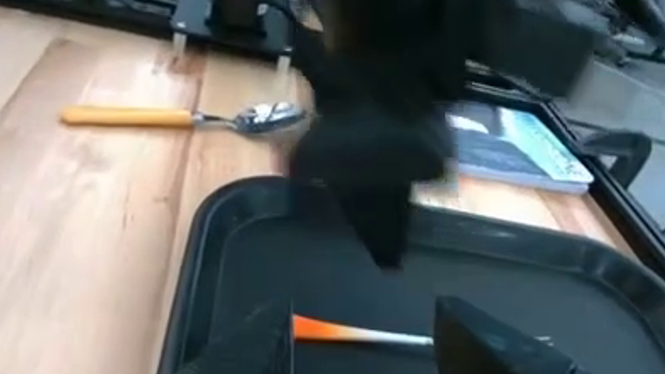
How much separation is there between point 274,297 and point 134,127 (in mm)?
194

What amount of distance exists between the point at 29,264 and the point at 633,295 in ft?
1.353

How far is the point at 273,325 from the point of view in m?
0.087

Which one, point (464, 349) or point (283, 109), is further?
point (283, 109)

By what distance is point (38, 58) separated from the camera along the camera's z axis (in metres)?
0.461

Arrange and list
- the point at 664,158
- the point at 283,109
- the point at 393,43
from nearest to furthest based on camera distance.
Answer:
the point at 393,43 < the point at 283,109 < the point at 664,158

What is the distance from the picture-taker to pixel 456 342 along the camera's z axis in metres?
0.091

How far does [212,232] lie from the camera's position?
330 mm

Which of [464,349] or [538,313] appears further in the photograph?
[538,313]

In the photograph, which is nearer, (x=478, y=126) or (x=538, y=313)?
(x=538, y=313)

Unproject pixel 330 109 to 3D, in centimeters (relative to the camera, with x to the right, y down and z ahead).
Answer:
(-0.1, -2.6, 18.6)

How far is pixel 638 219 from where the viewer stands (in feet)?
1.600

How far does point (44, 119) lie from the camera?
0.399 meters

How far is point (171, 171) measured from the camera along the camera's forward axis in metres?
0.392

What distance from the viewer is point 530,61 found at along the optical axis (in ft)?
0.728

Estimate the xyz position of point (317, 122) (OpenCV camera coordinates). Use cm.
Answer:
(-0.5, -2.1, 17.9)

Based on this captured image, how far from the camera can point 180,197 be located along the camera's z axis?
1.223ft

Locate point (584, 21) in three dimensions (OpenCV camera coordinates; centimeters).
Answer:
(9.7, -6.3, 21.4)

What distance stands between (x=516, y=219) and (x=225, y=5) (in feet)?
1.143

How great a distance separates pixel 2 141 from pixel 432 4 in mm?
307

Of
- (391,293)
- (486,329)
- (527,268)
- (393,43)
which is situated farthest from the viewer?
(527,268)

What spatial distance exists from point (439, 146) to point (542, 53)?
0.082 meters

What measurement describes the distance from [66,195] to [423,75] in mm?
245
